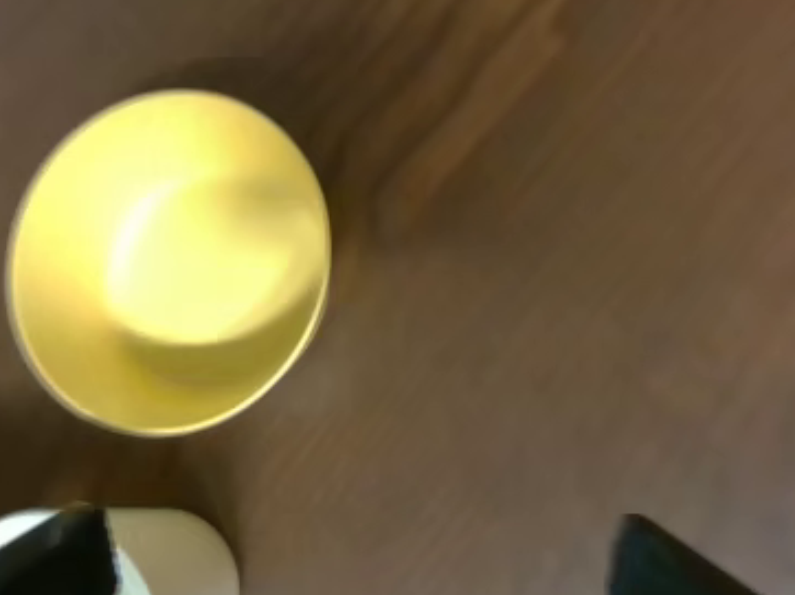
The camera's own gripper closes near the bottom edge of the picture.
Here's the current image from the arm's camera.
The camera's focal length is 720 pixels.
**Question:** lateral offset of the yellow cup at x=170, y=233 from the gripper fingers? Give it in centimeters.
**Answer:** left by 7.6cm

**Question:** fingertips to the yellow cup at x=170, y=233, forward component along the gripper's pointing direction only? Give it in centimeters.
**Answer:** 20.9cm

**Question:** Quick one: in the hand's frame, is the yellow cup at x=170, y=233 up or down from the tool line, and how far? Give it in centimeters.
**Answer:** down by 2.3cm

